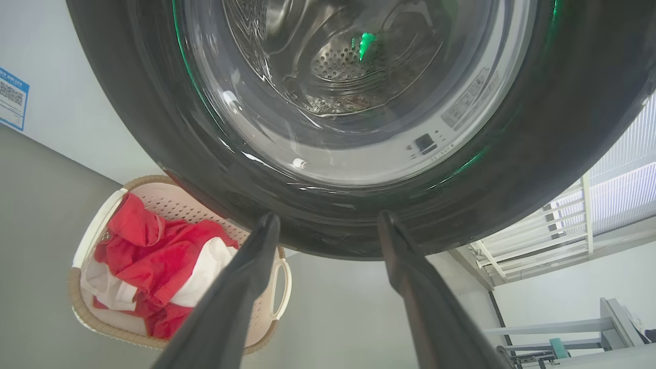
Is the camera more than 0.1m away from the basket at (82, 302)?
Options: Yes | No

Yes

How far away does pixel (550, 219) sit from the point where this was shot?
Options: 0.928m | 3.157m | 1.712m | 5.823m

1.712m

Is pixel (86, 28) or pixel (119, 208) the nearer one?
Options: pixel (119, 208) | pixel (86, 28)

pixel (86, 28)

